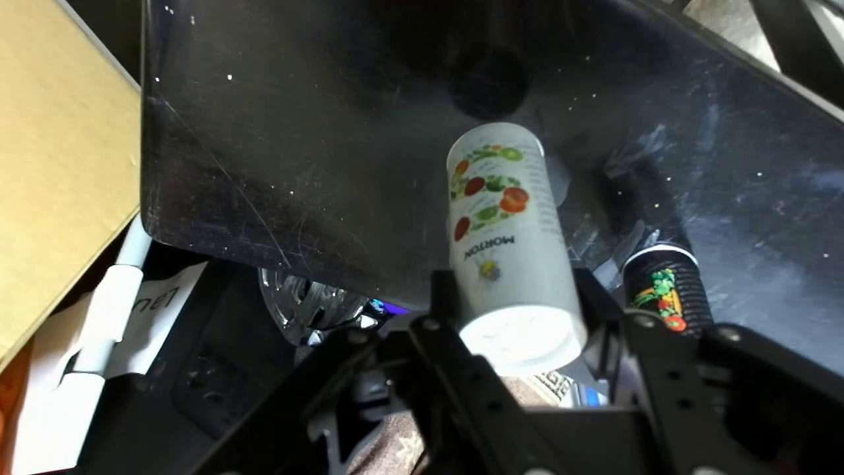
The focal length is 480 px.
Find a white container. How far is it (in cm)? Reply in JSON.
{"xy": [523, 328], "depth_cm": 14.6}
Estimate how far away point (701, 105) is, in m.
0.212
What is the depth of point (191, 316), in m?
0.748
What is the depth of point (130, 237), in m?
0.465
